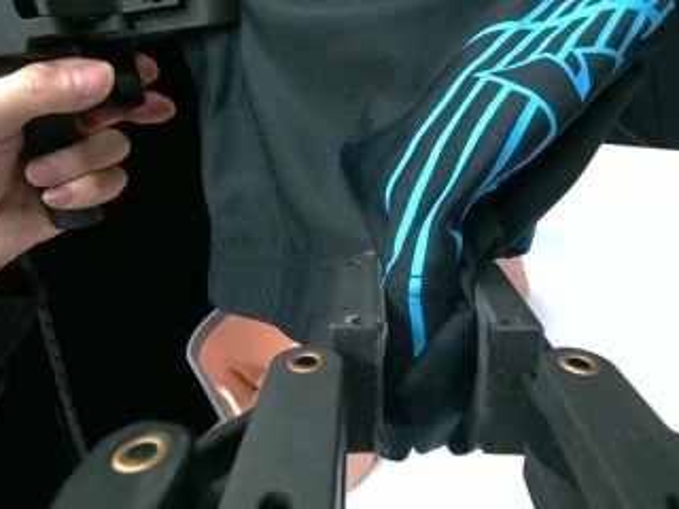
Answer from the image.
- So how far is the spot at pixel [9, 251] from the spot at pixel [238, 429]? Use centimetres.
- roughly 23.4 centimetres
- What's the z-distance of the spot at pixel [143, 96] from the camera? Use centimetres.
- Looks like 23.7 centimetres.
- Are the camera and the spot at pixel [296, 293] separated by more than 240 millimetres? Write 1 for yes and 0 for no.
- 0
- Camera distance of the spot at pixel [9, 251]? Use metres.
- Depth: 0.242 metres.
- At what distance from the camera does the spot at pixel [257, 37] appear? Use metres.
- Approximately 0.171 metres.
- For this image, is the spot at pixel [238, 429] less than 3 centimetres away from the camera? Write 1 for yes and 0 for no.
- 0
